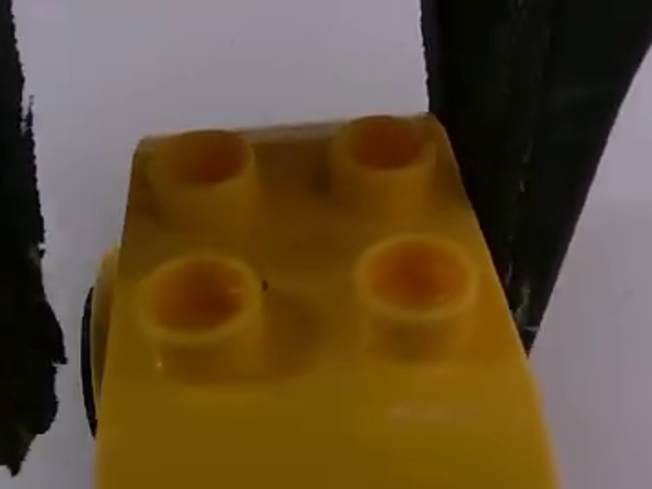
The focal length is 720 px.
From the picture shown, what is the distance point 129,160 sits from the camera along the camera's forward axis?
0.170 meters

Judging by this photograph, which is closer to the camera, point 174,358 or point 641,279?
point 174,358

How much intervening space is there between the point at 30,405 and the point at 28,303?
0.039 feet

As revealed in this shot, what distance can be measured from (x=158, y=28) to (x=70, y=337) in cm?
11.4

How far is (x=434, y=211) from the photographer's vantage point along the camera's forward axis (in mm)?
67

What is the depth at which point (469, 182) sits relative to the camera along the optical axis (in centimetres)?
7.2

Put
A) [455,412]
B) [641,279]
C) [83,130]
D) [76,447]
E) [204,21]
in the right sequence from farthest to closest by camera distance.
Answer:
[204,21] → [83,130] → [641,279] → [76,447] → [455,412]

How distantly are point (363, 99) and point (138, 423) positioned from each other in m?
0.143

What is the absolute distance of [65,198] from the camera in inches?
6.33

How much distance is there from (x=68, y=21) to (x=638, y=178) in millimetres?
166

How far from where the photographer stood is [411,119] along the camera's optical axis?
73mm

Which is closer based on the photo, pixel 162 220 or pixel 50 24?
pixel 162 220

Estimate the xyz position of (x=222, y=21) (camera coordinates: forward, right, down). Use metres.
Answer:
(0.217, -0.030, -0.066)

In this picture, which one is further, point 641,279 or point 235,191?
point 641,279

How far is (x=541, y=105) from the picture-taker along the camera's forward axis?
2.31 inches

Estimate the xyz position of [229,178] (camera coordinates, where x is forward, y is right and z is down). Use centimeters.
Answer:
(6.8, -0.9, -0.6)

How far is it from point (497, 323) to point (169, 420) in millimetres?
27

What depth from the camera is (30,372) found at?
8.1cm

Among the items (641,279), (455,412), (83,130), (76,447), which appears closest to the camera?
(455,412)

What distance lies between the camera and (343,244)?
0.064 meters

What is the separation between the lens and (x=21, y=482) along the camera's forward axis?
11.1cm

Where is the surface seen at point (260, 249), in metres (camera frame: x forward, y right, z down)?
(0.065, -0.006, 0.001)

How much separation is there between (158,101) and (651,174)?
0.120 m
